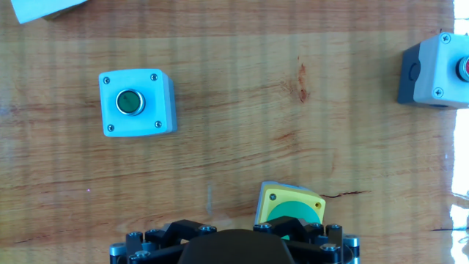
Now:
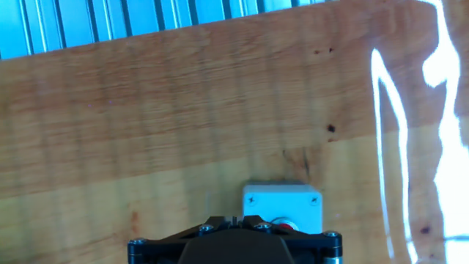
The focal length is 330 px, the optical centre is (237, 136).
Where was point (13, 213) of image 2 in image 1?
[194, 51]
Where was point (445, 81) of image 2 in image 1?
out of view
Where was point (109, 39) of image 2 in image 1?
out of view
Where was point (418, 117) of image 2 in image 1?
out of view
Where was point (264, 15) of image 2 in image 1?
out of view
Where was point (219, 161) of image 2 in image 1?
[383, 30]
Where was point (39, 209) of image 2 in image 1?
[218, 50]
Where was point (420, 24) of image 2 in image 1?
out of view
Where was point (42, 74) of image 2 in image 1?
out of view
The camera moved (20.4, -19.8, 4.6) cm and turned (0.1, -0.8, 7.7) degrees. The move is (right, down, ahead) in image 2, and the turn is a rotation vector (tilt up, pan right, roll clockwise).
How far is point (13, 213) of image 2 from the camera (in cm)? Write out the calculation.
Match in image 1: (194, 51)
Lens distortion: small
With the camera's turn undone = (194, 51) rotated by (-0.1, 0.8, -7.7) degrees = (188, 58)
Shift in x = 188 − 13 = 175 px
Pixels from centre = 188 − 237 = -49 px
Depth = (focal length × move right − pixels from centre × move ahead) ÷ shift = (330 × 20.4 − (-49) × 4.6) ÷ 175 = (6732 − (-225.4)) ÷ 175 = 6957.4 ÷ 175 = 39.8 cm
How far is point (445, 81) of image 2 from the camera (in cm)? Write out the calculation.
Match in image 1: out of view, so can't triangulate
Depth by eye ≈ 39.4 cm
